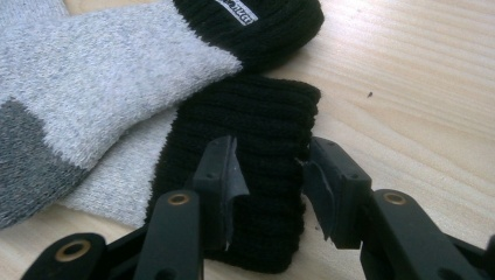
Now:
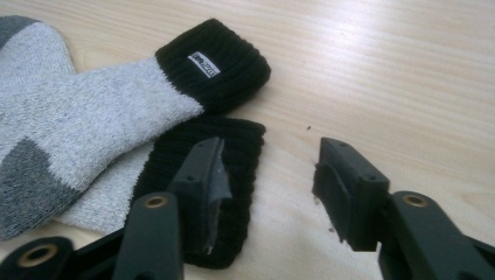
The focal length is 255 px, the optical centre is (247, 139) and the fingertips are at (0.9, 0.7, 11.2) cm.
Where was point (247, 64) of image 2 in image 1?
[296, 7]
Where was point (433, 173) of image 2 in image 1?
out of view
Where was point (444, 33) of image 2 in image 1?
out of view
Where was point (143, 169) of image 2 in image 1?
[165, 143]
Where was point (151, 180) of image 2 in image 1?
[177, 157]
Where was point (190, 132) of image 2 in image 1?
[226, 96]
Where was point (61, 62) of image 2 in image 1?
[51, 3]
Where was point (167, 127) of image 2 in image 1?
[196, 89]
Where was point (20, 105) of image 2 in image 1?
[1, 55]
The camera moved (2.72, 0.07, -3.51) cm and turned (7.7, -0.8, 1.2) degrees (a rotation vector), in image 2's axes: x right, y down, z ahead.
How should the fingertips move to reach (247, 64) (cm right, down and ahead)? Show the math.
Match in image 1: (296, 7)
Lens distortion: small
Corrected for the turn = (296, 7) rotated by (-7.7, 0.8, -1.2) degrees = (295, 47)
Shift in x = 295 - 247 = 48 px
Pixels from centre = 295 - 247 = 48 px
Depth = (focal length * move right - pixels from centre * move ahead) / shift = (255 * 2.72 - 48 * (-3.51)) / 48 = (693.6 - (-168.48)) / 48 = 862.08 / 48 = 18.0 cm
Right of the camera = (x - centre x) * depth / focal length = (247 - 247) * 18.0 / 255 = 0.0 cm
Down from the camera = (y - centre y) * depth / focal length = (64 - 139) * 18.0 / 255 = -5.3 cm
Offset = (right, down, depth) - fingertips = (0.0, -5.3, 18.0) - (0.9, 0.7, 11.2) = (-0.9, -6.0, 6.8) cm
If I closed now, would that point be between the fingertips? no
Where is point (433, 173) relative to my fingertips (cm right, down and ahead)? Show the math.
Match in image 1: out of view, so can't triangulate
Depth by eye: about 15.4 cm
Right of the camera: about 11.4 cm
Down from the camera: about 2.1 cm
Offset = (right, down, depth) - fingertips = (11.4, 2.1, 15.4) - (0.9, 0.7, 11.2) = (10.5, 1.4, 4.2) cm
If I closed now, would that point be between the fingertips? no
